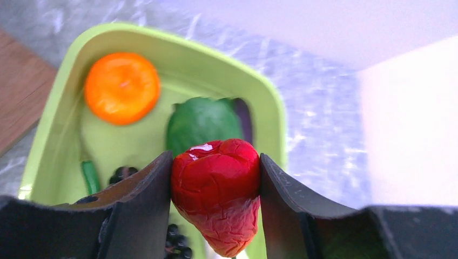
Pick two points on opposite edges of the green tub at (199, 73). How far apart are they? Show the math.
Real size: about 27.0 cm
Opposite edges: (40, 121), (271, 84)
Apparent size = sqrt((271 - 40)^2 + (121 - 84)^2) = 234 px
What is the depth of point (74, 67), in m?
0.211
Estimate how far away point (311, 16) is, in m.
0.405
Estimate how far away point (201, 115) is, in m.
0.278
